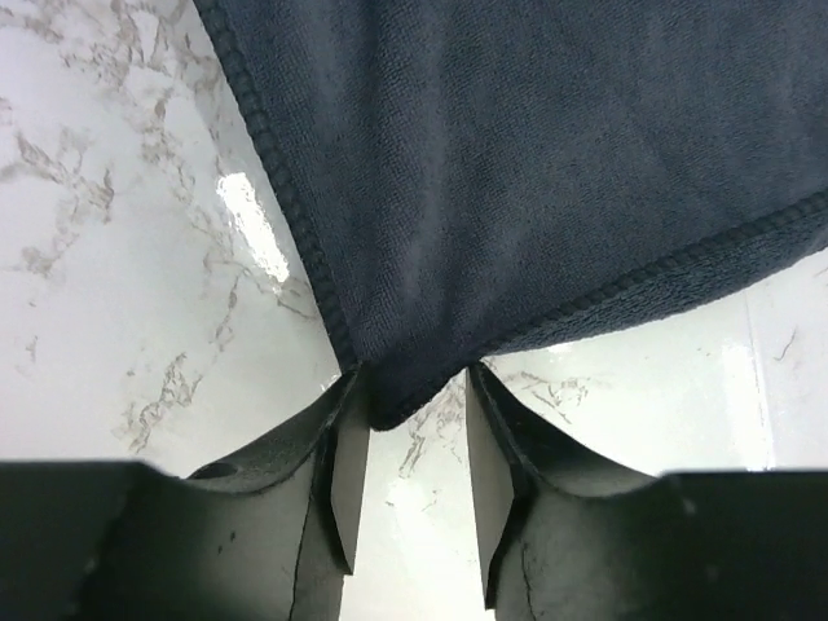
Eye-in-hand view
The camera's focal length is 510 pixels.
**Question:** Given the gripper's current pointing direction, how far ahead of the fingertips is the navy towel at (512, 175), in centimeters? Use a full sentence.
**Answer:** The approach-axis offset between the TCP and the navy towel at (512, 175) is 4.4 cm.

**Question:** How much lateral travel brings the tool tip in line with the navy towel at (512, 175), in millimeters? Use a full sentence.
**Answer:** Compared with the fingertips, the navy towel at (512, 175) sits off to the side by 28 mm right.

